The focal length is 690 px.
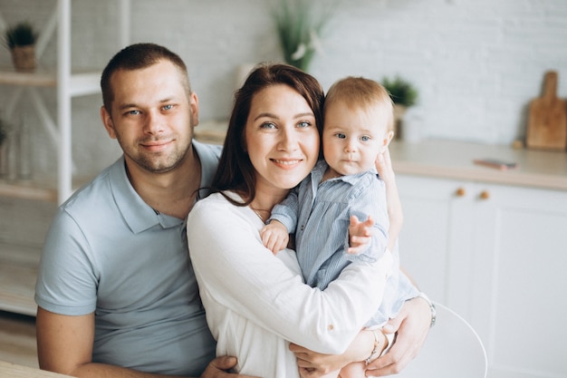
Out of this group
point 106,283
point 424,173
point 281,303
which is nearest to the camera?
point 281,303

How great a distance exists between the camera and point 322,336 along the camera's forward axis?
150 cm

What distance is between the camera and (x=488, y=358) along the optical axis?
10.2 feet

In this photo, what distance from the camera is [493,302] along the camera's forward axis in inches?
121

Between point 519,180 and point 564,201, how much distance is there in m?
0.20

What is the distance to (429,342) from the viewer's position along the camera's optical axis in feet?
6.06

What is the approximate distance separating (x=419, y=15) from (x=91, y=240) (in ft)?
7.70

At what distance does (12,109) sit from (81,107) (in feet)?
1.33

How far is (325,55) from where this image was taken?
3.74 meters

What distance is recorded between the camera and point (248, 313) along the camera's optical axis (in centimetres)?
159

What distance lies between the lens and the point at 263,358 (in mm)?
1627

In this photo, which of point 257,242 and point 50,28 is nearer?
point 257,242

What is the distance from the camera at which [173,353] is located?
75.1 inches

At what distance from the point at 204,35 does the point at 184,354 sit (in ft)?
8.13

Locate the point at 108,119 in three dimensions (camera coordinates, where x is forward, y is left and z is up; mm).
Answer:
(2025, 512, 204)

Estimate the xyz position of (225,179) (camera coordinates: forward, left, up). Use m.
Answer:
(1.83, 0.15, 0.02)

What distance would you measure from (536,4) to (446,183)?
3.53 ft

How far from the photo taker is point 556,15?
338 centimetres

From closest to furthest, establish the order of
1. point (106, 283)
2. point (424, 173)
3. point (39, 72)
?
1. point (106, 283)
2. point (424, 173)
3. point (39, 72)

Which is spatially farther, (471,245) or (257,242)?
(471,245)

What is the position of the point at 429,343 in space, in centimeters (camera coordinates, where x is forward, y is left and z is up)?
(185, -39, -41)

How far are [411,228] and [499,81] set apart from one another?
96 centimetres

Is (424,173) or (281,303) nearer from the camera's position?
(281,303)
